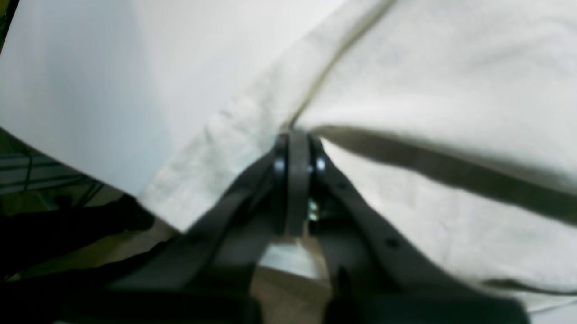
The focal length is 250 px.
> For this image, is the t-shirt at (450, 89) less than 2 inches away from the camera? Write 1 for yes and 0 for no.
0
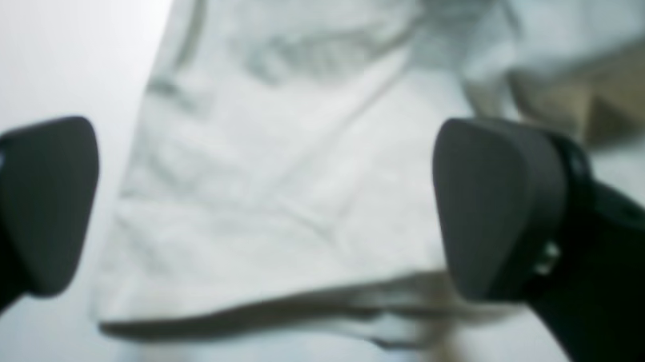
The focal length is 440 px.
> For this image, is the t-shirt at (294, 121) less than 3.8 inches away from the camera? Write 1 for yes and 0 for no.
0
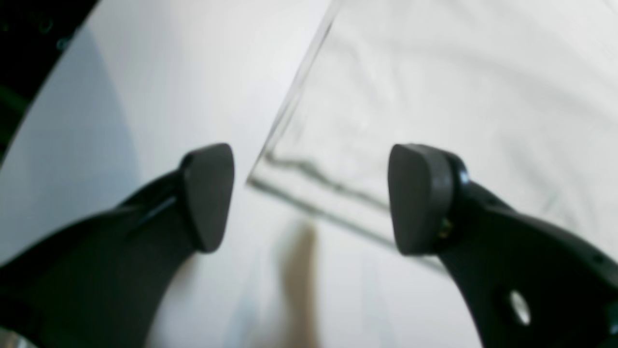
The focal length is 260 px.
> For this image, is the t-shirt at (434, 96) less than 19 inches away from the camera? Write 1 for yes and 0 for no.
1
